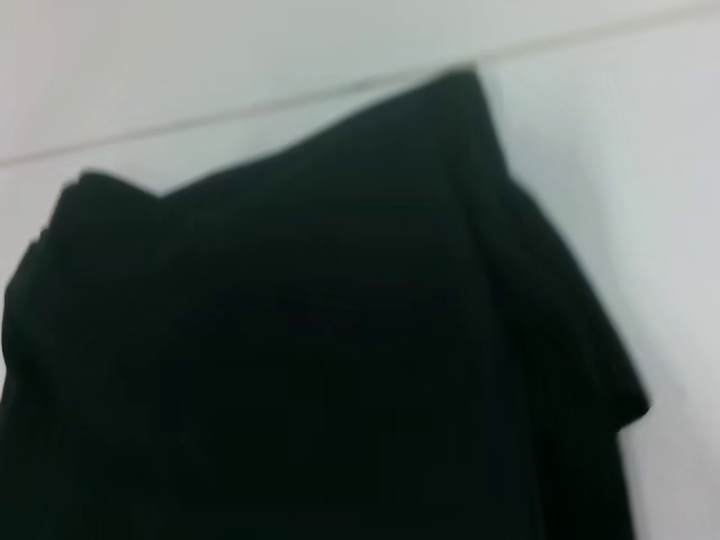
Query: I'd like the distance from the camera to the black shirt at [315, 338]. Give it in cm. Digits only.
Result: 29.2
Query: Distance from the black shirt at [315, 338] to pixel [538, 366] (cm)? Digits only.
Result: 9.4
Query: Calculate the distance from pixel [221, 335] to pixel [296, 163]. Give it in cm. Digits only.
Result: 9.2
